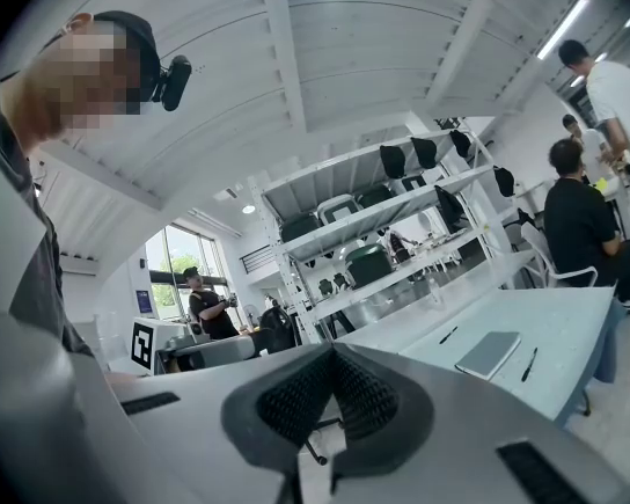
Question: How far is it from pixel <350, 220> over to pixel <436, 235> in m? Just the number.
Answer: 3.60

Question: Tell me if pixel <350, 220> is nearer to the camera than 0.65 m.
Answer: nope

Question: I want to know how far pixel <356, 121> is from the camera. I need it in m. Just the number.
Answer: 1.76

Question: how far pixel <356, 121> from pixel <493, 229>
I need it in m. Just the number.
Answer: 1.99

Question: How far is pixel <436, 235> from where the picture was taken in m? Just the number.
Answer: 3.48

